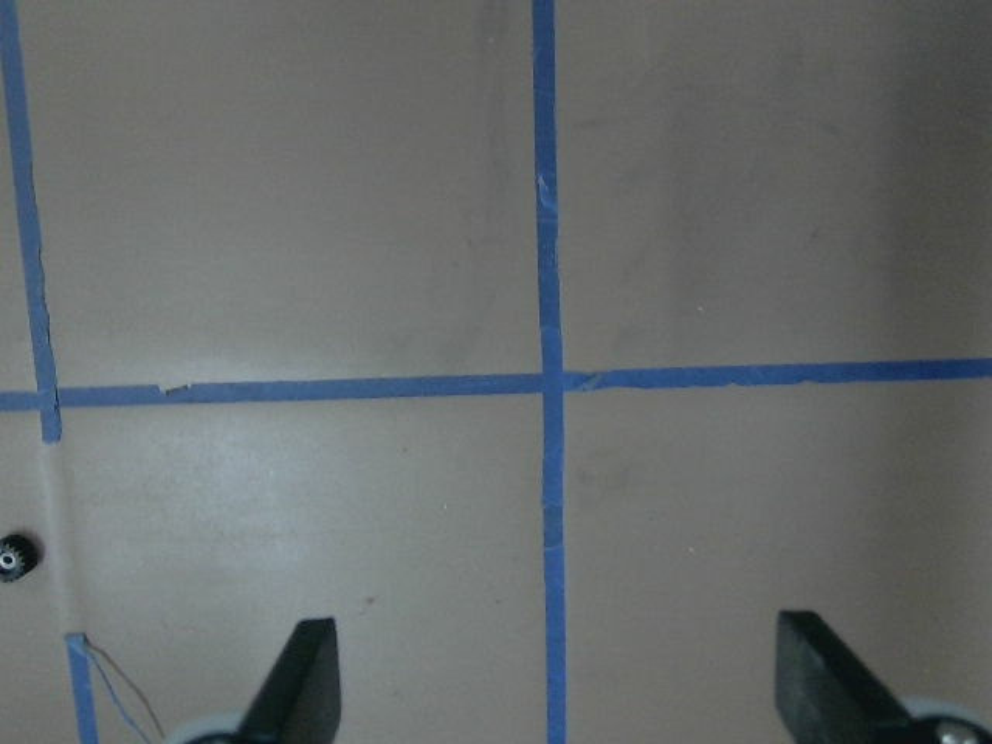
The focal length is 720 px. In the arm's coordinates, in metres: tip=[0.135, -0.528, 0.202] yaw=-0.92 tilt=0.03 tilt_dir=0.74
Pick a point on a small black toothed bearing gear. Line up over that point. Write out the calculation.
Small black toothed bearing gear: pixel (19, 554)
Where the gripper would land: (525, 457)
Offset right in the picture ≈ -0.255 m
Offset up in the picture ≈ -0.043 m
Picture right, in the arm's axes = (cos(yaw), sin(yaw)) = (cos(-0.92), sin(-0.92)) = (0.606, -0.796)
Picture up, in the arm's axes = (-sin(yaw), cos(yaw)) = (0.796, 0.606)
Move = offset right * picture right + offset up * picture up = -0.255 * (0.606, -0.796) + (-0.043) * (0.796, 0.606) = (-0.189, 0.177) m
New position = tip + move = (0.135, -0.528) + (-0.189, 0.177) = (-0.054, -0.351) m
Distance to move = sqrt((-0.189)^2 + 0.177^2) = 0.259 m
Lined up to begin with (within 0.02 m)? 0.259 >= 0.02, so no
